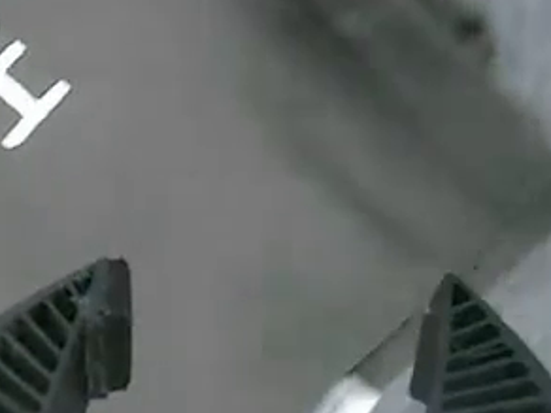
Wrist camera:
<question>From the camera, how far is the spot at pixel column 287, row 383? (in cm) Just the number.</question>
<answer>22.0</answer>
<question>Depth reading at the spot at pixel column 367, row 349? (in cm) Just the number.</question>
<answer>22.0</answer>
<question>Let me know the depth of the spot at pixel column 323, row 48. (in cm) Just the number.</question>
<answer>21.0</answer>
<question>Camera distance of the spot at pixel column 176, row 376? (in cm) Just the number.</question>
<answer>21.7</answer>
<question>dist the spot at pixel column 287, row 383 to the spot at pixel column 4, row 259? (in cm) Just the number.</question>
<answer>7.8</answer>
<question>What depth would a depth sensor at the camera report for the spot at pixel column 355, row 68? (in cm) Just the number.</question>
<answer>21.1</answer>
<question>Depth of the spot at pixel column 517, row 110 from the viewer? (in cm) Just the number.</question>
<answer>21.7</answer>
